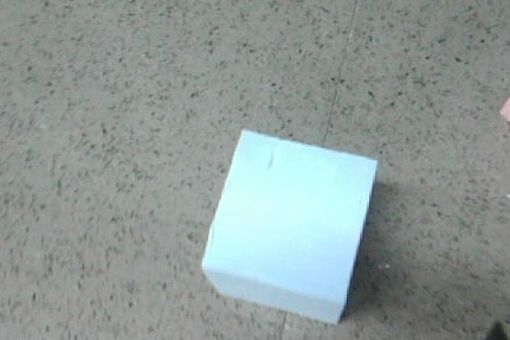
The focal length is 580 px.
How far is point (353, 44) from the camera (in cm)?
32.0
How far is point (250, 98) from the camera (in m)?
0.316
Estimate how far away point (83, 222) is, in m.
0.304
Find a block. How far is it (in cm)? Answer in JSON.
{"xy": [294, 203], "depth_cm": 23.7}
